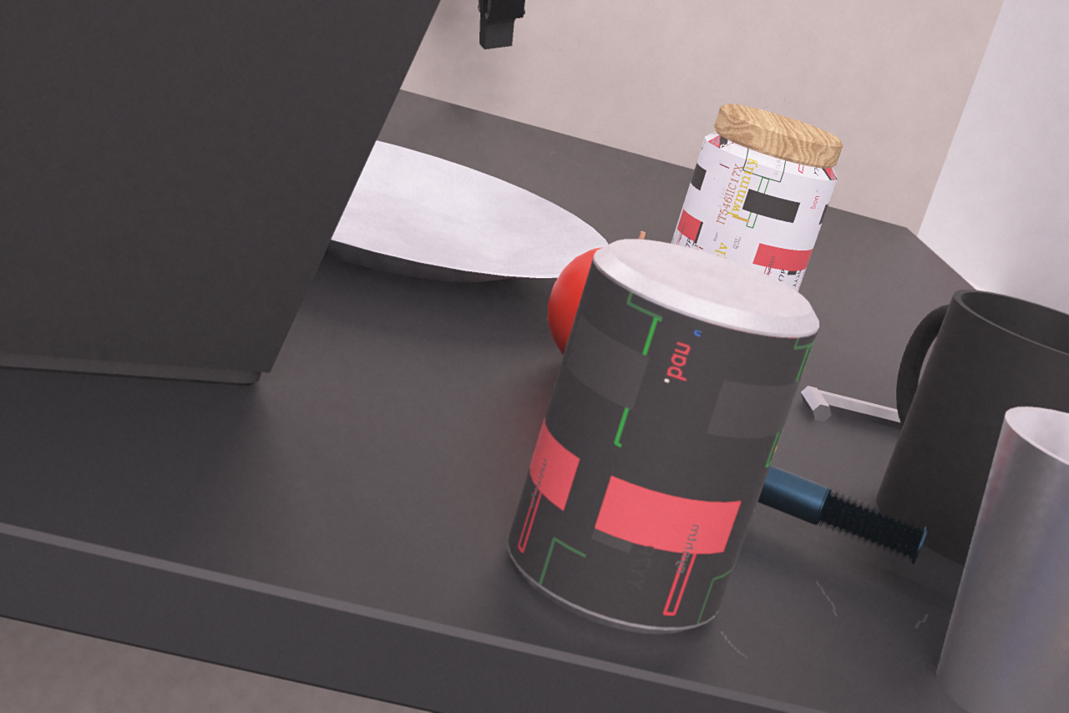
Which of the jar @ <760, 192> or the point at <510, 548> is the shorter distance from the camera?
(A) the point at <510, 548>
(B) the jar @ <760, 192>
(A)
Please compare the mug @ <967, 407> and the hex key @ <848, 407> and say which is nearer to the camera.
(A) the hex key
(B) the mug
(B)
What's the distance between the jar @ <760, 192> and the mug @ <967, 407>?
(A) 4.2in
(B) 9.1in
(B)
